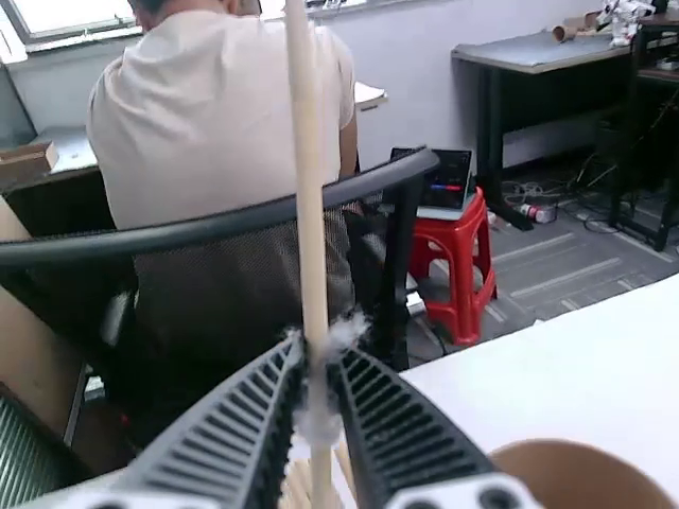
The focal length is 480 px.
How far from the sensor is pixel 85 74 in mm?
1774

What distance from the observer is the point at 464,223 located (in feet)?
4.73

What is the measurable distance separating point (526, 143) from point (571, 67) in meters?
0.45

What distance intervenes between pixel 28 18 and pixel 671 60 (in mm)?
2317

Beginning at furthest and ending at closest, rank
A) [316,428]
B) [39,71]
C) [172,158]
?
1. [39,71]
2. [172,158]
3. [316,428]

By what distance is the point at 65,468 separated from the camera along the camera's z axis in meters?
1.10

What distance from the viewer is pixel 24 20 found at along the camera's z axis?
5.480 feet

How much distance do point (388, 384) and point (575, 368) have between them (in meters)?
0.41

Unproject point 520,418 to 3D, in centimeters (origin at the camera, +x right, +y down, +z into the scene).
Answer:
(15.6, 13.9, 41.5)

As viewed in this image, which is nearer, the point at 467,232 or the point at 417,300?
the point at 417,300

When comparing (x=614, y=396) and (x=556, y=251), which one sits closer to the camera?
(x=614, y=396)

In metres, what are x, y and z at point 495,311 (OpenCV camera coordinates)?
(0.566, 0.197, 1.732)

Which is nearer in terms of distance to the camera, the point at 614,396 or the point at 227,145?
the point at 614,396

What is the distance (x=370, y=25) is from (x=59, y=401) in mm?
1730

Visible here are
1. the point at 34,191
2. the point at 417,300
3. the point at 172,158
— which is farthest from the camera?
the point at 34,191

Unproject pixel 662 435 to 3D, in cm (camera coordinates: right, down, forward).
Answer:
(25.8, 14.2, 38.1)

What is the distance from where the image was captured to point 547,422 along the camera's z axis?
408mm

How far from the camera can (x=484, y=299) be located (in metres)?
1.63

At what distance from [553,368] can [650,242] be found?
72.69 inches

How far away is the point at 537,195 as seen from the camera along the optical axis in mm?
2427

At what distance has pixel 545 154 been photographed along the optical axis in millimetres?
2560

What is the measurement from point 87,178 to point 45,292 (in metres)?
0.98

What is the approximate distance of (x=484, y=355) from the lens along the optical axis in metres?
0.48
